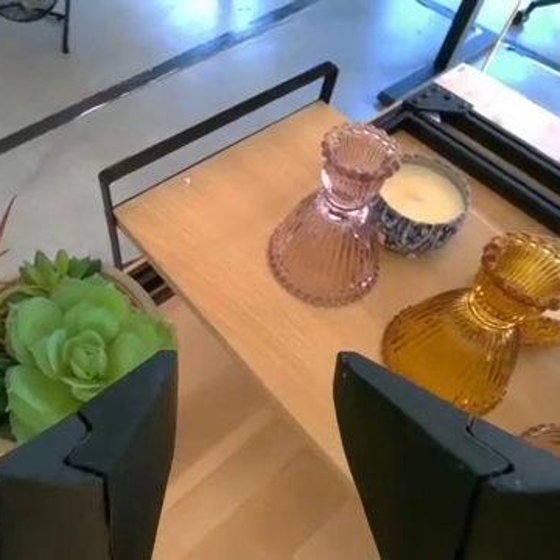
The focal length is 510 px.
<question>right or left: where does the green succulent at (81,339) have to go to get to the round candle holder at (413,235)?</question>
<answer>right</answer>
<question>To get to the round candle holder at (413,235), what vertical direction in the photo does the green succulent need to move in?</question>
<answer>up</answer>
